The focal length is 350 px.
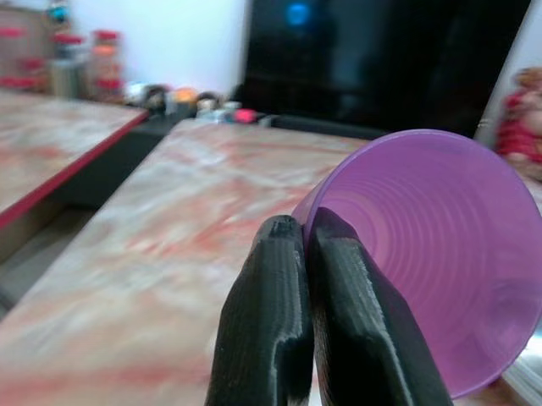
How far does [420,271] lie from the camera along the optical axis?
0.14 m

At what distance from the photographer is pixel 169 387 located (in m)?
0.24

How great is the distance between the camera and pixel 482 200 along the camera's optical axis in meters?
0.11

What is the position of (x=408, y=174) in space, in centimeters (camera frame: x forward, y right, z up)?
(12.7, 5.0, 1.1)

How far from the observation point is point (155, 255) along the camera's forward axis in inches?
14.38

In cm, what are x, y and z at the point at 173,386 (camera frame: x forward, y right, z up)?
(23.8, -7.0, -12.6)

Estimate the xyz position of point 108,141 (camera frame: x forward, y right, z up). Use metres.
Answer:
(0.716, -0.344, 0.132)

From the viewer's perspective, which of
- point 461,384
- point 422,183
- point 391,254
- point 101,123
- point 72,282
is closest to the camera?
point 461,384

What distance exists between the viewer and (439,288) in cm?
13.1

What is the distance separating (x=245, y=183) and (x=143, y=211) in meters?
0.18

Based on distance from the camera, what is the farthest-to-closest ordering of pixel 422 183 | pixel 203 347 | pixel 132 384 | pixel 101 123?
1. pixel 101 123
2. pixel 203 347
3. pixel 132 384
4. pixel 422 183

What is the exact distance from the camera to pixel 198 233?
414 millimetres

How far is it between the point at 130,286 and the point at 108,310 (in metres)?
0.03

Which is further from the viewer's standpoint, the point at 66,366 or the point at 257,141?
the point at 257,141

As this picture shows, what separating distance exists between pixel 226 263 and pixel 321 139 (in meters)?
0.59

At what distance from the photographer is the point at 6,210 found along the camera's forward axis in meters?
0.41

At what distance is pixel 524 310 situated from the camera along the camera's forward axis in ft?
0.33

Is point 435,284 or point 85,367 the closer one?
point 435,284

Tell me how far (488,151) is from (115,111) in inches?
36.96

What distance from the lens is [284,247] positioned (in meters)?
0.07

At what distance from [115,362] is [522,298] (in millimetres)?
255

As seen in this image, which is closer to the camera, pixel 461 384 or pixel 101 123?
pixel 461 384

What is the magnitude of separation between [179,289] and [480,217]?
27.2 centimetres
